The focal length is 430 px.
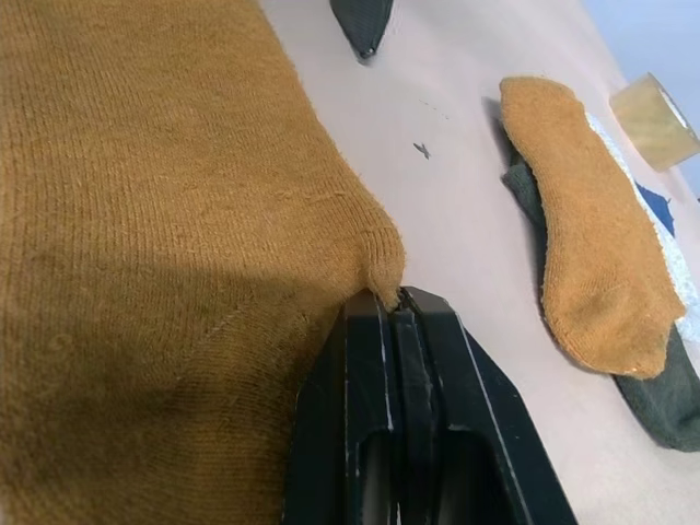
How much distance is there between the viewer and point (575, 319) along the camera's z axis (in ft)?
0.536

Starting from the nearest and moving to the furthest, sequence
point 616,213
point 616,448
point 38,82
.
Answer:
point 38,82 < point 616,448 < point 616,213

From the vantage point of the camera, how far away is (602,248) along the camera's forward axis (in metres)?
0.179

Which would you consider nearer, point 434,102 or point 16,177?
point 16,177

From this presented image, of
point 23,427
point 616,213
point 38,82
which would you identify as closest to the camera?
point 23,427

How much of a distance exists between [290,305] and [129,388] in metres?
0.033

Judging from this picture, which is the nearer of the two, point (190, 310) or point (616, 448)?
point (190, 310)

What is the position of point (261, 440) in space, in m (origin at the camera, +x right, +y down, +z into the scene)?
(-0.015, 0.031, 0.076)

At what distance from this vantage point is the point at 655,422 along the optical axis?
0.584ft

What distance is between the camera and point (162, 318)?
74 millimetres

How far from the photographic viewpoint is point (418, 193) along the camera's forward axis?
0.488ft

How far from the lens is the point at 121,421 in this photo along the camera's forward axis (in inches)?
2.58

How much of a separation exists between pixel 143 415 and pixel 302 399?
26mm

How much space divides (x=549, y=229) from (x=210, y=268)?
0.482 feet

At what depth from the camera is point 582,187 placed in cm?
19.0

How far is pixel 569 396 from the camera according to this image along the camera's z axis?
154mm

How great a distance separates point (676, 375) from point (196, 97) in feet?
0.754

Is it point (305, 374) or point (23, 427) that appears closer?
point (23, 427)

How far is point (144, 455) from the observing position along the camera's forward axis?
2.59 inches

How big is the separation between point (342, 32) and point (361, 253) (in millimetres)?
113

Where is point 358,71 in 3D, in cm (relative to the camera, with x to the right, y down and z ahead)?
(0.5, -7.3, 16.3)

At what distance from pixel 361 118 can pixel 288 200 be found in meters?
0.063

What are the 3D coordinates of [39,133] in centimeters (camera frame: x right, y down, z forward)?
(-5.4, -2.3, 7.5)
